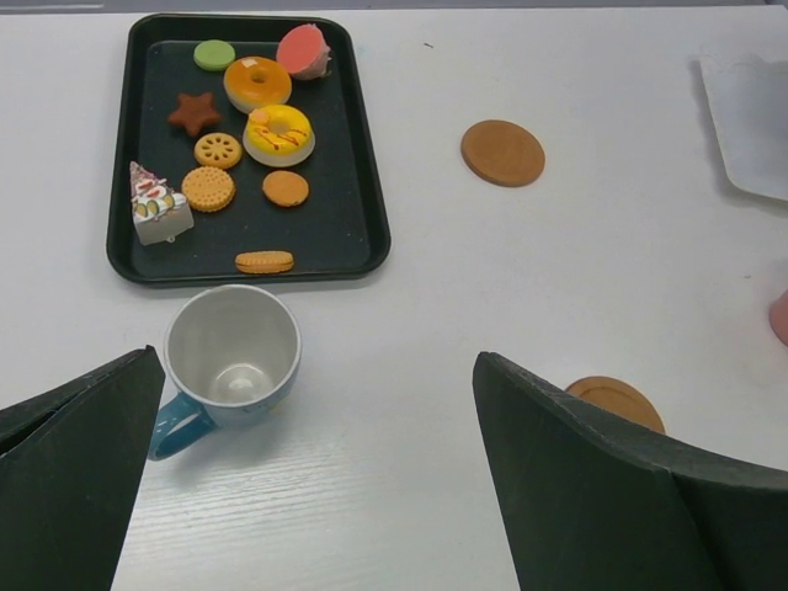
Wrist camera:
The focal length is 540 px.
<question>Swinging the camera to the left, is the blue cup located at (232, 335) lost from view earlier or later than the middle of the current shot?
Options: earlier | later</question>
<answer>later</answer>
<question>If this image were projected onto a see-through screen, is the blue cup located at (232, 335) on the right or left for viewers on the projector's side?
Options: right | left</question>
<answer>left</answer>
